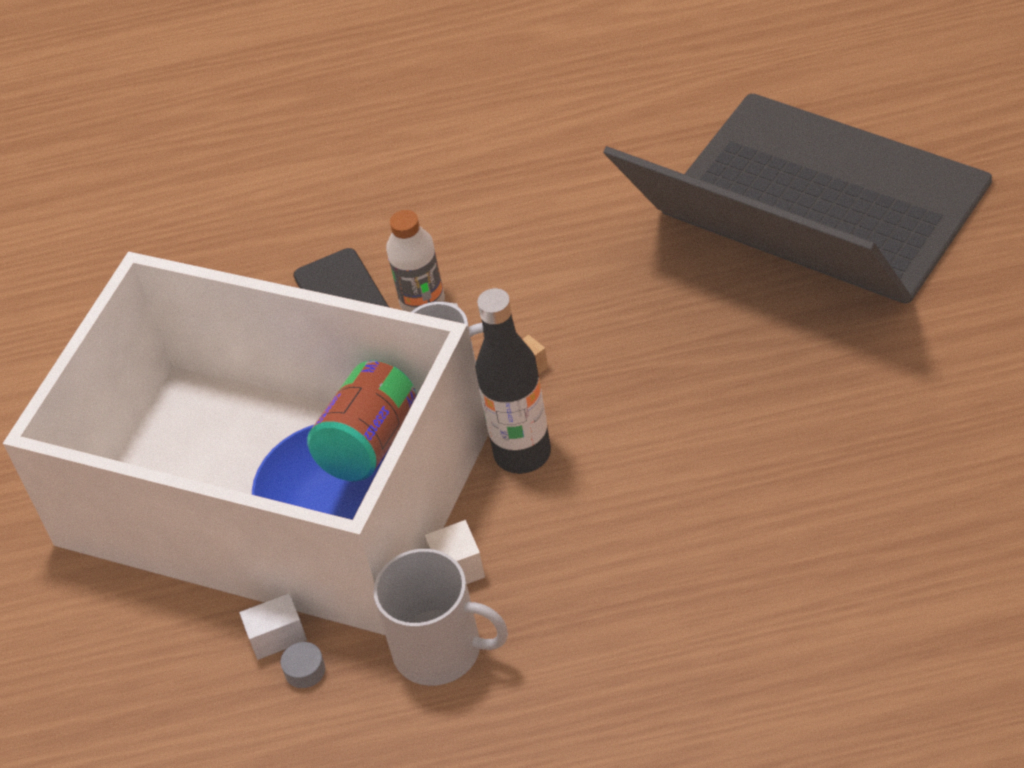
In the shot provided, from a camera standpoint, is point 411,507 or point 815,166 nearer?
point 411,507

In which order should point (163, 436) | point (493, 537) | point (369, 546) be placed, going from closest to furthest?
point (369, 546)
point (493, 537)
point (163, 436)

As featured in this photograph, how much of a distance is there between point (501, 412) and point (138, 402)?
0.420m

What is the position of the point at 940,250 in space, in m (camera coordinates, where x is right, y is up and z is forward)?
(0.458, 0.143, 2.227)

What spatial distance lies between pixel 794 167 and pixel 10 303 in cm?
89.7

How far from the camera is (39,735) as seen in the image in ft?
6.522

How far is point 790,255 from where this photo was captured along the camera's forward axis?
223.2 cm

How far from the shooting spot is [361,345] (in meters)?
2.100

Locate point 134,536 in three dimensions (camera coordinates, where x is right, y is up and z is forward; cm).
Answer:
(-37.1, -15.0, 205.0)

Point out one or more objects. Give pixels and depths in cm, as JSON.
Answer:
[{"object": "block", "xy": [273, 626], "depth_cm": 199.0}, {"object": "laptop", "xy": [820, 188], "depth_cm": 230.5}]

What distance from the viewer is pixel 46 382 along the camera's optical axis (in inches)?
80.58

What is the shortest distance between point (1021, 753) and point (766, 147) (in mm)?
799

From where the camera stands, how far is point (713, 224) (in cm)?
225.9

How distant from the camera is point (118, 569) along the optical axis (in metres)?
2.103

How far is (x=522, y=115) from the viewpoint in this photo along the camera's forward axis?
2.458 m

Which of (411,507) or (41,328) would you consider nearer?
(411,507)

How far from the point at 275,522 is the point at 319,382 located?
11.40 inches

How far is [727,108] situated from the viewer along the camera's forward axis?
2424mm
